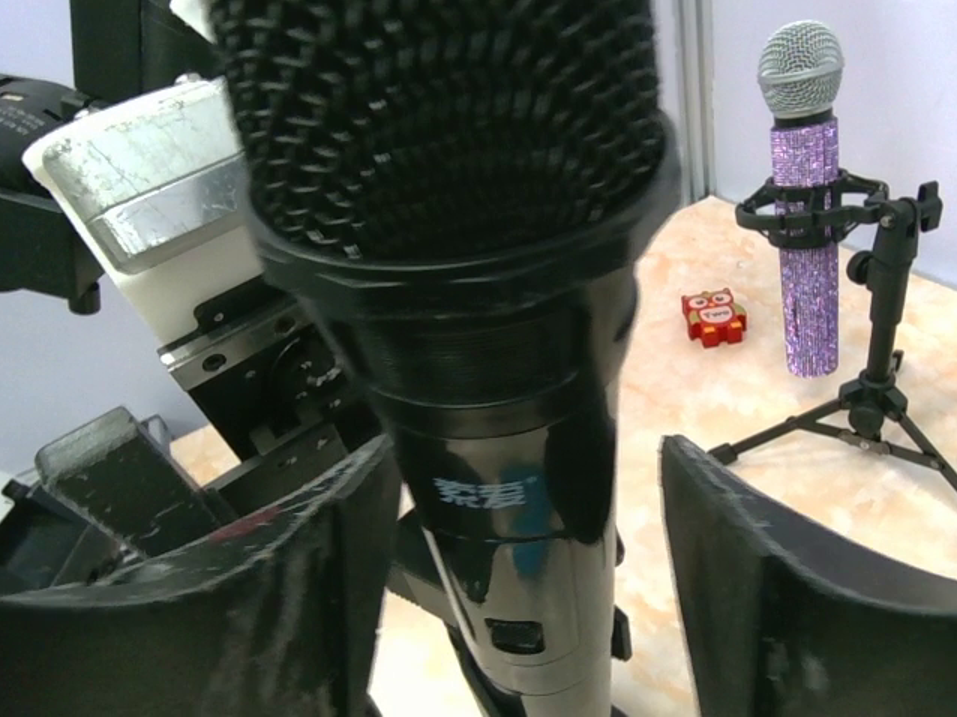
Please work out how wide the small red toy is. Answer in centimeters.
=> 5.5 cm
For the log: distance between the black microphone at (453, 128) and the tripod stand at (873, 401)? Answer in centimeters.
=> 43.5 cm
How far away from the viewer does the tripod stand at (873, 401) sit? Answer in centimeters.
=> 43.1 cm
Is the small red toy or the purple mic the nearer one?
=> the purple mic
